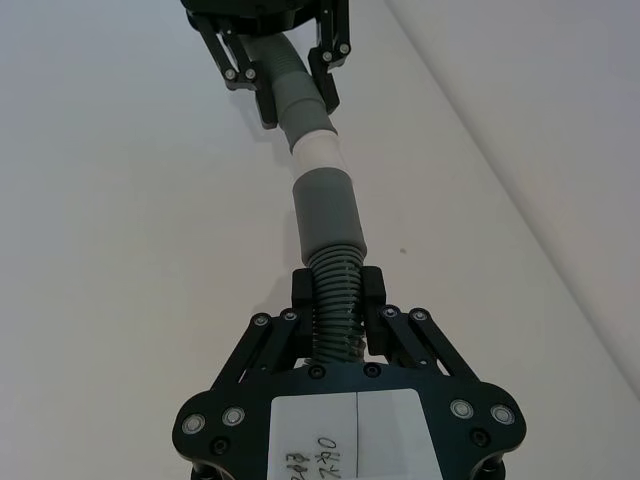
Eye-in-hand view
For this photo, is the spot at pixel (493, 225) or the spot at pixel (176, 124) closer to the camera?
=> the spot at pixel (176, 124)
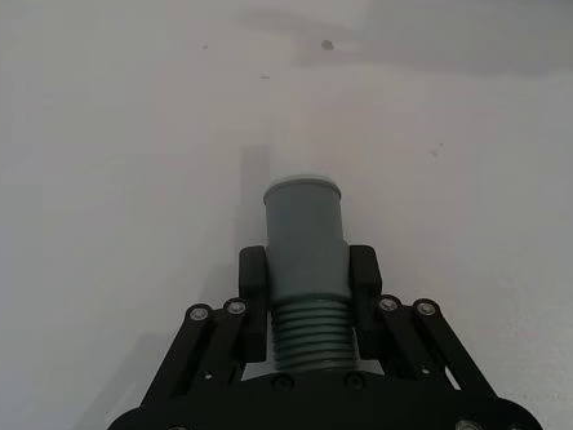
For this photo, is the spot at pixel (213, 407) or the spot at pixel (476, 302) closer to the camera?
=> the spot at pixel (213, 407)
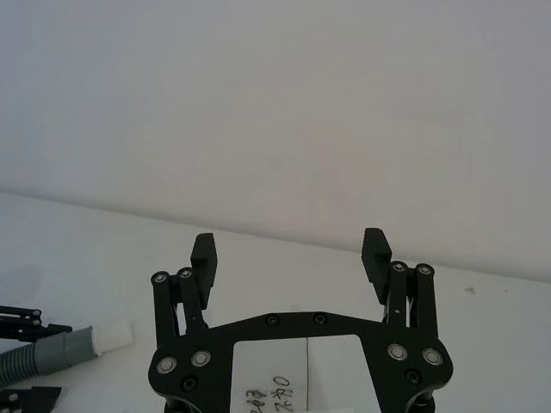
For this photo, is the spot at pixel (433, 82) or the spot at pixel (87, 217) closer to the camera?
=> the spot at pixel (433, 82)
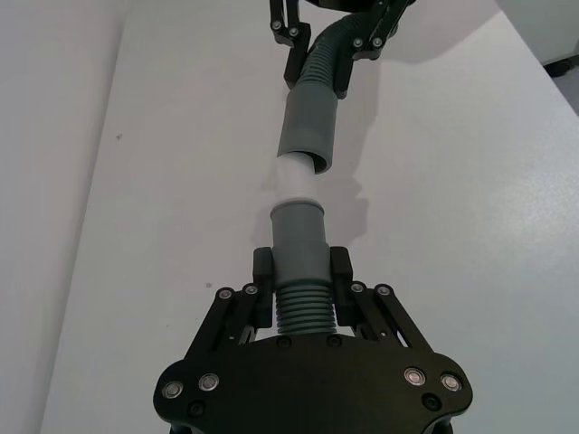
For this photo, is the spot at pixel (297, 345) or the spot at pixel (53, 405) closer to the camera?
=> the spot at pixel (297, 345)
